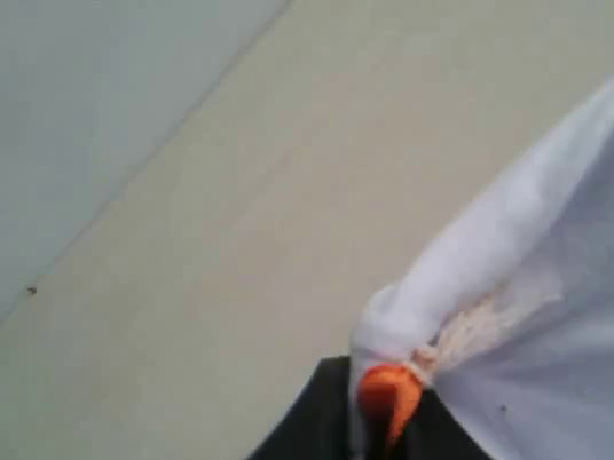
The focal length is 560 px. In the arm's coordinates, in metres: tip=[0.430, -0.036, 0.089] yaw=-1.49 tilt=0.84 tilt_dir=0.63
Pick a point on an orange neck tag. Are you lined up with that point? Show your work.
Orange neck tag: at (387, 395)
Where the gripper would land, going straight down: (506, 416)
Error right in the image ≈ 0.017 m (measured parallel to the ground, though from here the point appears left of the landing spot)
Error up in the image ≈ -0.001 m
Image right, in the arm's axes = (cos(yaw), sin(yaw)) = (cos(-1.49), sin(-1.49)) = (0.081, -0.997)
Image up, in the arm's axes = (-sin(yaw), cos(yaw)) = (0.997, 0.081)
Move = error right × image right + error up × image up = 0.017 × (0.081, -0.997) + (-0.001) × (0.997, 0.081) = (0.000, -0.017) m
Target = tip + move = (0.430, -0.036) + (0.000, -0.017) = (0.430, -0.053) m
Length of the move = √(0.000² + (-0.017)²) = 0.017 m
Lined up (within 0.02 m)? 0.017 < 0.02, so yes
